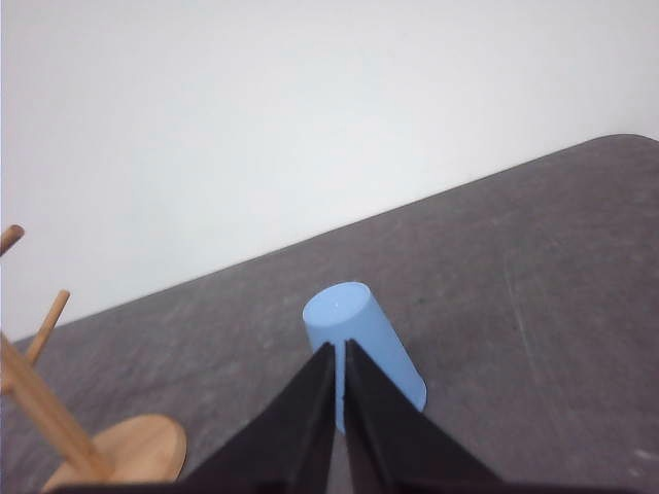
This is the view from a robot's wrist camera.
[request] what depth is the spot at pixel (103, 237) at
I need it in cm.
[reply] It's roughly 80.0 cm from the lens.
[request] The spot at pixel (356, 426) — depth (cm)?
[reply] Close to 9.5 cm.
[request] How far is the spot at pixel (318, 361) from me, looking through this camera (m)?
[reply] The camera is 0.111 m from the spot at pixel (318, 361).
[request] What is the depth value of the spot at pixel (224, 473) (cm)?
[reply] It's 6.9 cm away.
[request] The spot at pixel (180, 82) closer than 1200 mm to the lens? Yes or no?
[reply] Yes
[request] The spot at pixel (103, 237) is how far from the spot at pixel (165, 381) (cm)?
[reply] Roughly 35.7 cm in a straight line.
